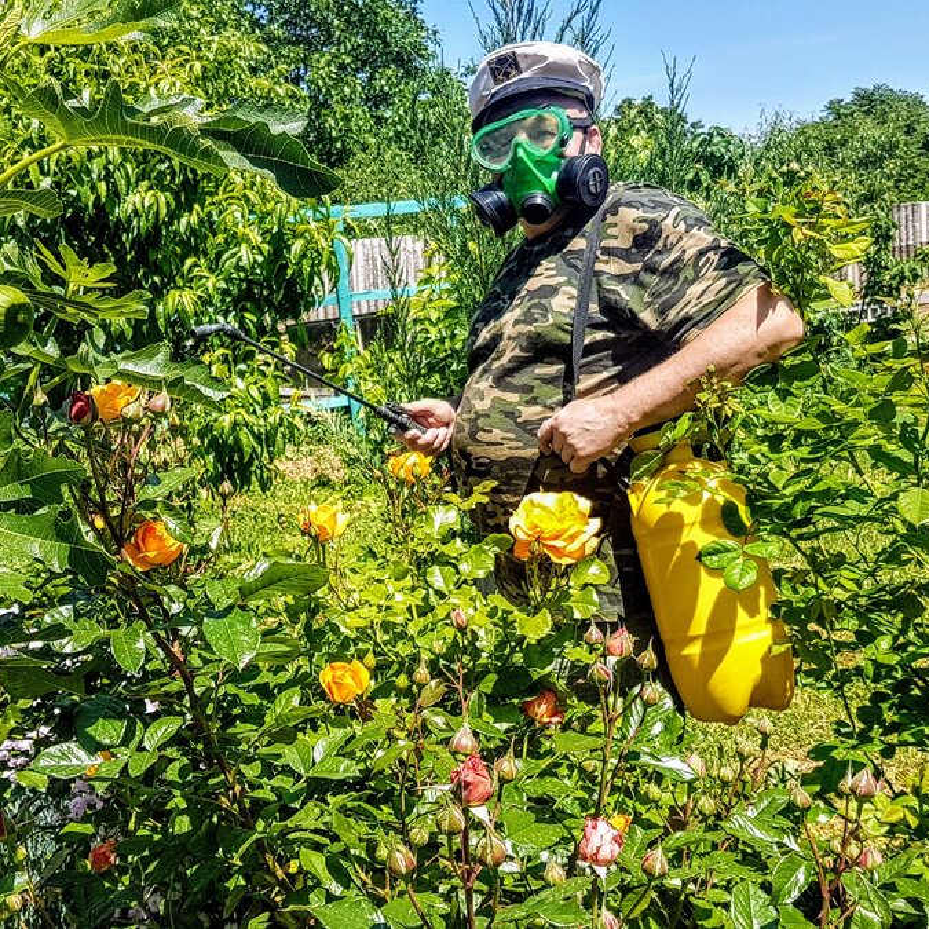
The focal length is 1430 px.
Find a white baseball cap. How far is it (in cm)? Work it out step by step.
Pixel: (533, 76)
Edges: (470, 87), (600, 66)
Size in pixels = √((600 - 470)² + (87 - 66)²) = 132 px
Real size ≈ 24.1 cm
Distance from the camera = focal length × real size / size in pixels = 1430 × 24.1 / 132 = 261.1 cm
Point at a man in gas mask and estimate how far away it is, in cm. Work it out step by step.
Pixel: (620, 335)
Edges: (575, 51), (606, 611)
Size in pixels = √((606 - 575)² + (611 - 51)²) = 561 px
Real size ≈ 96.0 cm
Distance from the camera = focal length × real size / size in pixels = 1430 × 96.0 / 561 = 244.7 cm
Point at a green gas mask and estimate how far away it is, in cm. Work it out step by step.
Pixel: (534, 169)
Edges: (470, 196), (600, 157)
Size in pixels = √((600 - 470)² + (196 - 157)²) = 136 px
Real size ≈ 24.2 cm
Distance from the camera = focal length × real size / size in pixels = 1430 × 24.2 / 136 = 254.5 cm
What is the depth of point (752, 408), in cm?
194.4
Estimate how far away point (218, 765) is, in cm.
172.5
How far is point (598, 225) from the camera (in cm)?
245.0
